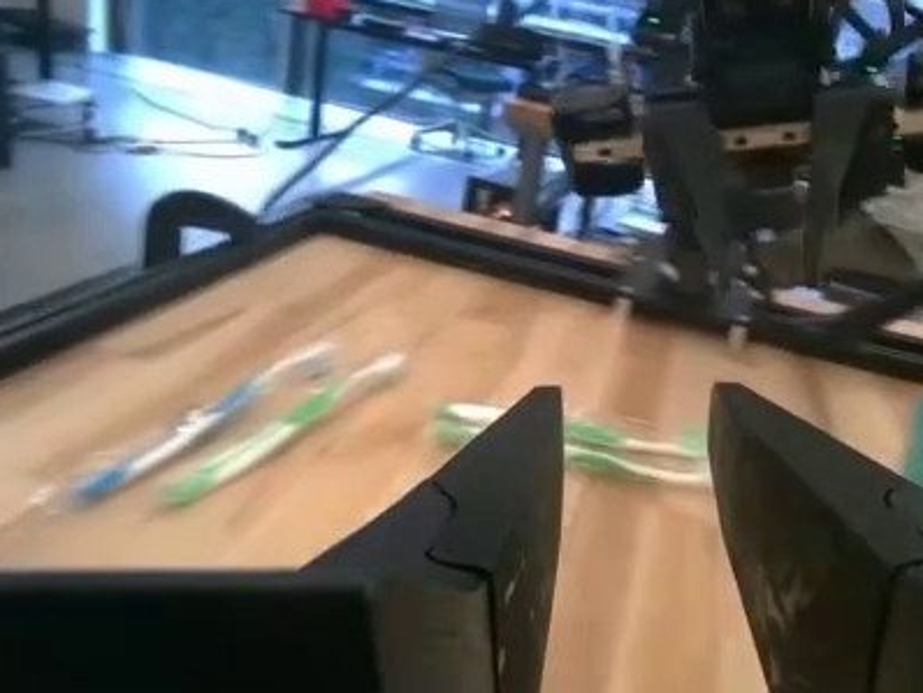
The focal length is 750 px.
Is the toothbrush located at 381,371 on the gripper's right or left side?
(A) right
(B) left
(B) left

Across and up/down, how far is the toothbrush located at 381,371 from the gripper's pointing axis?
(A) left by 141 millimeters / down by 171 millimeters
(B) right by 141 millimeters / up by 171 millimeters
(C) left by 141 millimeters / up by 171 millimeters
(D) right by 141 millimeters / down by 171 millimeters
(A) left by 141 millimeters / down by 171 millimeters

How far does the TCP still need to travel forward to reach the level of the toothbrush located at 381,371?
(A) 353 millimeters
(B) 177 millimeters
(A) 353 millimeters

